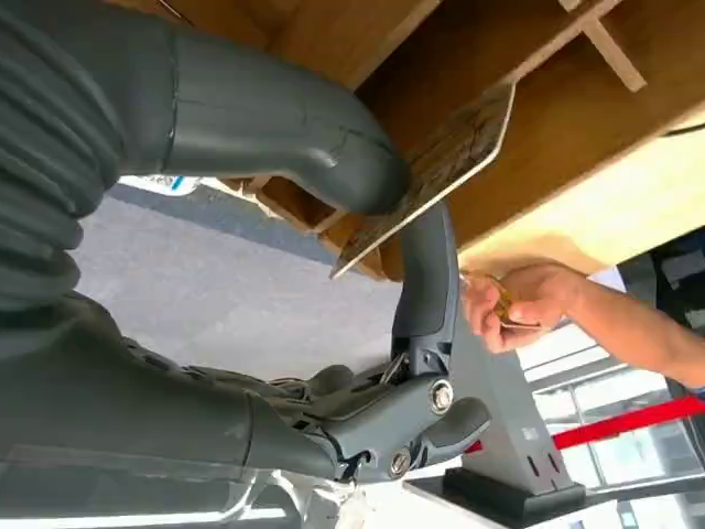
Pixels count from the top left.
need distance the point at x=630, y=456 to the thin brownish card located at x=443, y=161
about 4.03 m
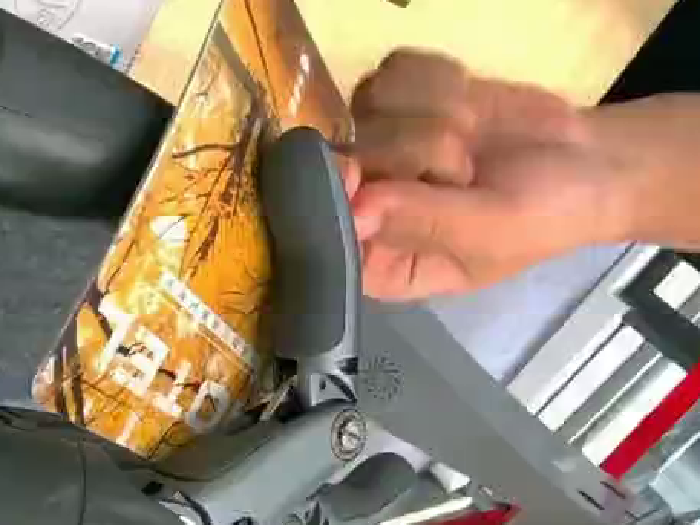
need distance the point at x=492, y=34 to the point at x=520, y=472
about 0.89 m
